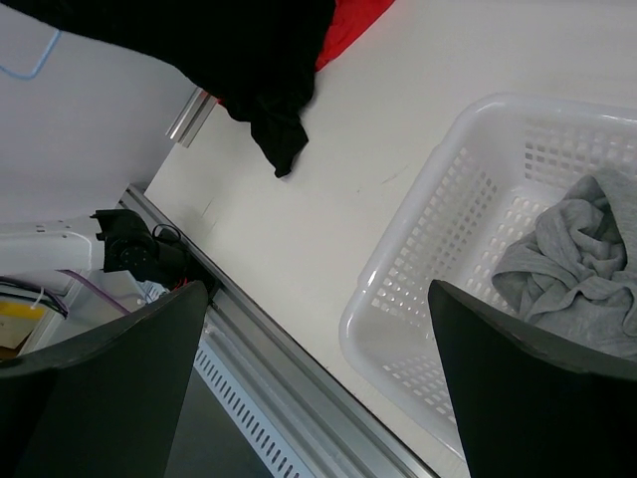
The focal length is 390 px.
Input: Looking at the image, how far left or right of the fingertips is the white basket near x=398, y=289? Reply in plain English.
Output: Approximately 2.9 inches to the right.
Input: Would a 5.9 inches advance of the TCP along its approach vector fall short of the white basket near x=398, y=289?
Output: no
